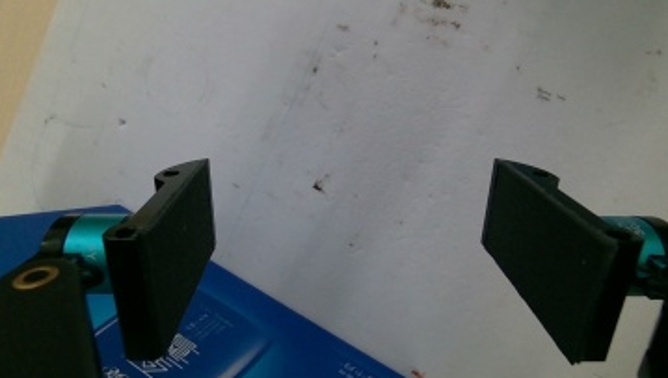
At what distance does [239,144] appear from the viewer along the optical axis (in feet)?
0.887

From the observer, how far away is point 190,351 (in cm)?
18.4

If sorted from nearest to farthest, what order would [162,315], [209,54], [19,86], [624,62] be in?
[162,315] < [624,62] < [209,54] < [19,86]

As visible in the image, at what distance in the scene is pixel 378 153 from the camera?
0.255m

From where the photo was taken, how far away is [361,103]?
255mm

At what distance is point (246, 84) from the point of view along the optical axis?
0.267 metres

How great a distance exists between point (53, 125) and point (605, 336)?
0.354 metres

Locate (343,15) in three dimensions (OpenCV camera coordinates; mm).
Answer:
(6, -111, 254)

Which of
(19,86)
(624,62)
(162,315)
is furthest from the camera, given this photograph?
(19,86)

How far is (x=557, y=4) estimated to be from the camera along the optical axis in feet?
0.767

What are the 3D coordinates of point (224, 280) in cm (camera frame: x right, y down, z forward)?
(-7.2, 5.9, 26.1)

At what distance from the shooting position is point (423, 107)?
0.817 feet

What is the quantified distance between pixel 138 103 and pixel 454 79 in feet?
0.714

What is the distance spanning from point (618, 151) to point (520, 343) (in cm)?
12.4

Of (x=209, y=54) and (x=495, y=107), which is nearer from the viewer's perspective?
(x=495, y=107)

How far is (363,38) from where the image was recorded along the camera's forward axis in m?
0.253

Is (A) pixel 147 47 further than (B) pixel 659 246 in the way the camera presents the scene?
Yes

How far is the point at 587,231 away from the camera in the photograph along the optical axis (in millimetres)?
76

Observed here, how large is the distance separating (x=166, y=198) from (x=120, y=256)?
1.7cm

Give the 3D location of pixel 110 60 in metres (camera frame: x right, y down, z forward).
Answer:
(-0.165, -0.095, 0.285)

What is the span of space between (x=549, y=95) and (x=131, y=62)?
0.279 meters

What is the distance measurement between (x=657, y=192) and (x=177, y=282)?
0.259m

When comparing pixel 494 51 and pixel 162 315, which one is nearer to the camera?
pixel 162 315
